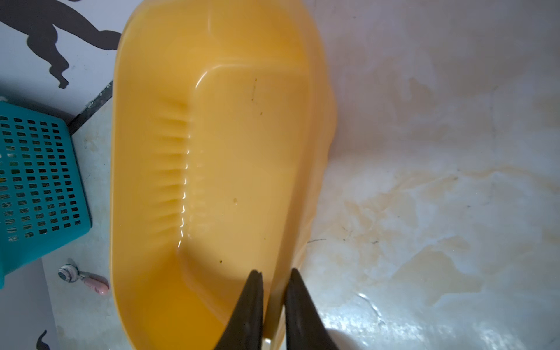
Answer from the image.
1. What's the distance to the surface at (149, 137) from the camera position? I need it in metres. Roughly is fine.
0.18 metres from the camera.
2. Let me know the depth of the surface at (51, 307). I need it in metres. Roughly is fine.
It's 0.50 metres away.
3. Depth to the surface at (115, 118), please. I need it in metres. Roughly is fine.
0.16 metres or so.
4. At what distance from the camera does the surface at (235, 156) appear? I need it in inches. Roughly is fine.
Estimated at 7 inches.
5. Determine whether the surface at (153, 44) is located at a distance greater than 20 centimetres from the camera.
no
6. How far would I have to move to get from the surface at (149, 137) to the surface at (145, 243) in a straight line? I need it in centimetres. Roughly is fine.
Roughly 10 centimetres in a straight line.
